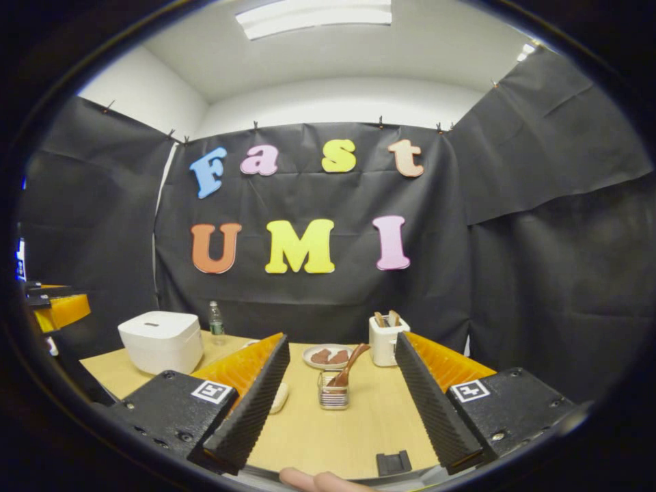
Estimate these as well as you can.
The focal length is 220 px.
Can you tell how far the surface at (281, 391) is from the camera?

18.0 inches.

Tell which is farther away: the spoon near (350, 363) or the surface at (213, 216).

The surface at (213, 216).

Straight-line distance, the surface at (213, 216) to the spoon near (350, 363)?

42.4 inches.

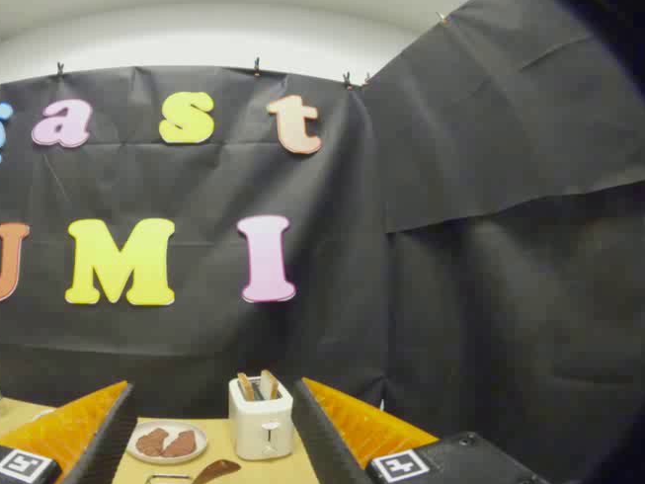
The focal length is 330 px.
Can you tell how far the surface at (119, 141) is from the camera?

34.2 inches.

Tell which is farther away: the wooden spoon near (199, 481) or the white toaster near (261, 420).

The white toaster.

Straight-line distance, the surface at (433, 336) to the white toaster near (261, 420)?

22.3 inches.

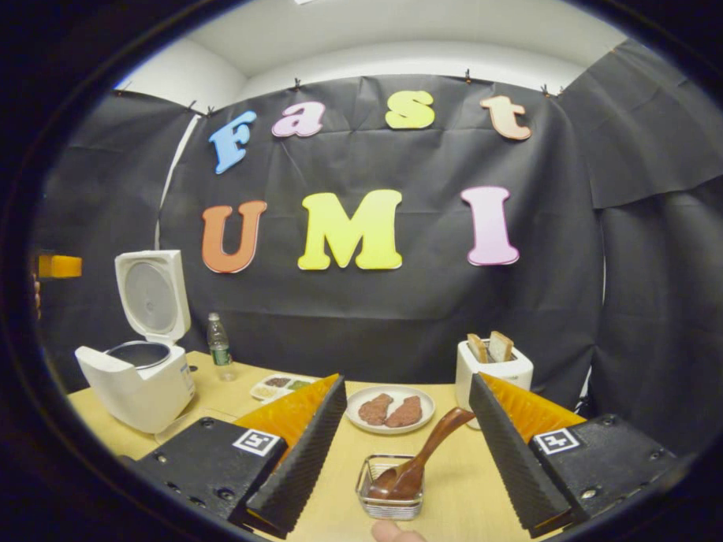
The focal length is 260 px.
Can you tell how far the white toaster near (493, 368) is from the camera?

14.2 inches.

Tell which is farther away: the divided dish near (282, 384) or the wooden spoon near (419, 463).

The divided dish.

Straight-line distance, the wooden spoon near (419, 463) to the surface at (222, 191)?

45.0 inches.

